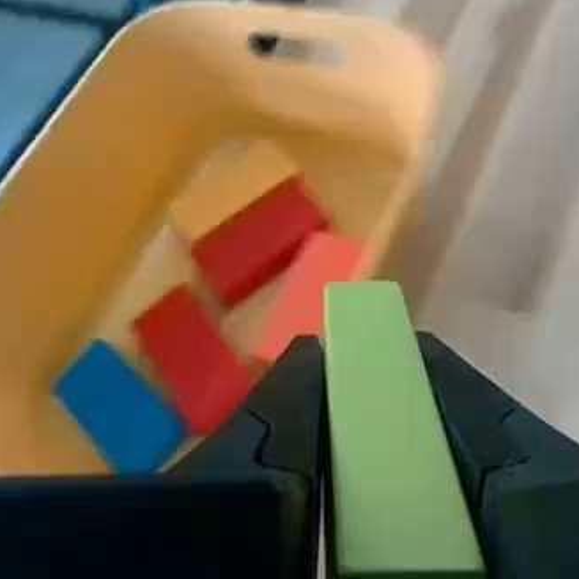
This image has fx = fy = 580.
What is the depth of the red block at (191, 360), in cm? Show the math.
True size ~ 2.9 cm
Opposite edges: (163, 380), (223, 338)
Size in the image = sqrt((223 - 163)**2 + (380 - 338)**2) = 73 px
Distance from the camera = focal length * true size / size in the image = 580 * 2.9 / 73 = 23.0 cm
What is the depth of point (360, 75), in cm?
23.1
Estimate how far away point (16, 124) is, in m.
1.770
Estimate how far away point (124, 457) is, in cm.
22.1
